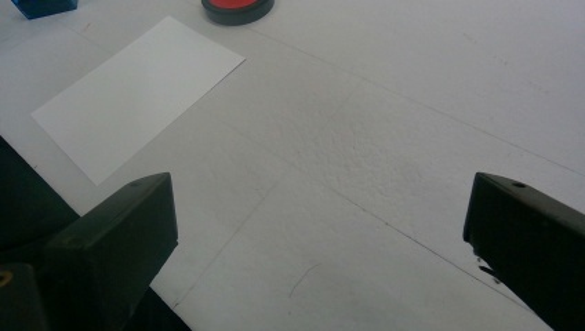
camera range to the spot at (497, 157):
18.7 centimeters
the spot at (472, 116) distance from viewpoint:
20.4 centimeters
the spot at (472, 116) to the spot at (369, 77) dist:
7.7 centimeters
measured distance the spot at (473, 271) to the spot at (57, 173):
27.4 centimeters
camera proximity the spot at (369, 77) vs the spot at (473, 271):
the spot at (473, 271)
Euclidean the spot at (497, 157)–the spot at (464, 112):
3.9 centimeters
